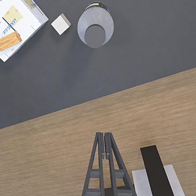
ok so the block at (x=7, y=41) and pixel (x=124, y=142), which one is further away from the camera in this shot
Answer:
pixel (x=124, y=142)
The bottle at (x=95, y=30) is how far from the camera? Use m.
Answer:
0.225 m
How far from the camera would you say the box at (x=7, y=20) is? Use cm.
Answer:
32.8 cm
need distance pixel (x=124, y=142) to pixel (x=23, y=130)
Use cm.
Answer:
114.0 cm
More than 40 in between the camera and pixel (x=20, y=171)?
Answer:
yes
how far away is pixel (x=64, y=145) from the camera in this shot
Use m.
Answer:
1.858 m
